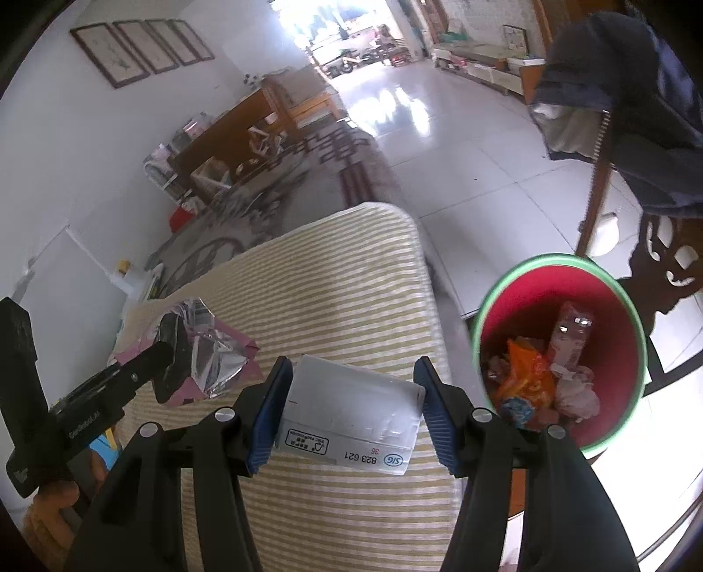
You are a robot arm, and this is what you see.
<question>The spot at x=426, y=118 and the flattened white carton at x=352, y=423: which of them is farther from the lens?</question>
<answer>the spot at x=426, y=118</answer>
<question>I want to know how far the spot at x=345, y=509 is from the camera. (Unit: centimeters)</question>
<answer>17.5 centimeters</answer>
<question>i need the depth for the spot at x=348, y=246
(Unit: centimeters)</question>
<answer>32.7 centimeters</answer>
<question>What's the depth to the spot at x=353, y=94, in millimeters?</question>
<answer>3021 millimeters</answer>
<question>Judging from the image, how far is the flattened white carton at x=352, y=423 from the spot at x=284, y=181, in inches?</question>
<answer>21.4 inches</answer>
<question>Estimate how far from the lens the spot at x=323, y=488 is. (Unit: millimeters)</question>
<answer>193 millimeters</answer>
